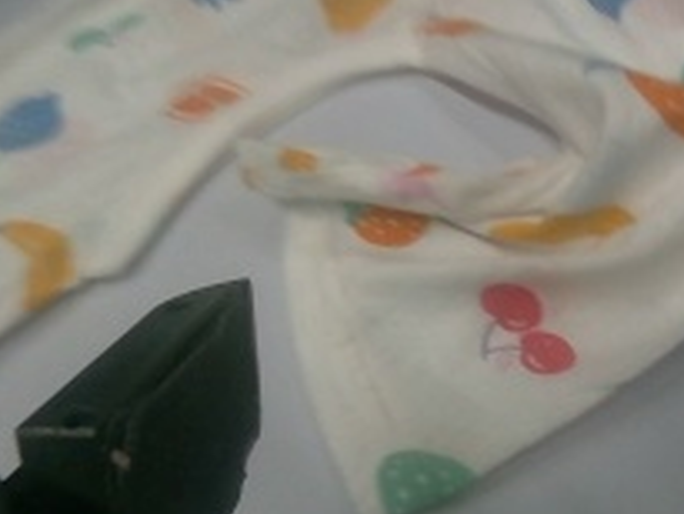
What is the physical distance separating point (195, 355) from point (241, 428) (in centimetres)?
1.6

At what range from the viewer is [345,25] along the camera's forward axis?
0.900ft

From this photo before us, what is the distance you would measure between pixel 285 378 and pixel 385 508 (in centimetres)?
4.5

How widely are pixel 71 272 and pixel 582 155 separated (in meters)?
0.155

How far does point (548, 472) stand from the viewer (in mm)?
158

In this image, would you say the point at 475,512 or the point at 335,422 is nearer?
the point at 475,512

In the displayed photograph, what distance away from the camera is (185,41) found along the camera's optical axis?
29.3cm

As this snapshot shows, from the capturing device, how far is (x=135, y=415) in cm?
6.9

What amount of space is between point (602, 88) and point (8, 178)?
0.200 metres

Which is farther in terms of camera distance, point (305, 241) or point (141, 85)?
point (141, 85)

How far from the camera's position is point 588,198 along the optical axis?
0.193 metres

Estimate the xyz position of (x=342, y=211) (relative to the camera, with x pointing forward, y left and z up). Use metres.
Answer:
(0.220, -0.001, 0.013)

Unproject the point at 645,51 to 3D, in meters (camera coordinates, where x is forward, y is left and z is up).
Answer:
(0.229, -0.100, 0.068)

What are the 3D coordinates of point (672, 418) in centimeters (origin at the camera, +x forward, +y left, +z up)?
(15.7, -7.6, -3.8)

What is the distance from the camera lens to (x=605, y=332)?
17.4 cm

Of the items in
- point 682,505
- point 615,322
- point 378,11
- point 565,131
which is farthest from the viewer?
point 378,11

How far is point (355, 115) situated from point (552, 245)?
8.7cm

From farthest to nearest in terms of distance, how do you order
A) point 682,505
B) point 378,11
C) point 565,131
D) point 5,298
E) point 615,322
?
point 378,11 > point 5,298 > point 565,131 > point 615,322 > point 682,505

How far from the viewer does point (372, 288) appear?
7.92 inches

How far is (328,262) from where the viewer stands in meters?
0.211

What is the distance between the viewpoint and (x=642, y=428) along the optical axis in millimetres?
158

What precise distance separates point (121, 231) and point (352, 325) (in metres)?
0.086

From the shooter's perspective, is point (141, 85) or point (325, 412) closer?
point (325, 412)
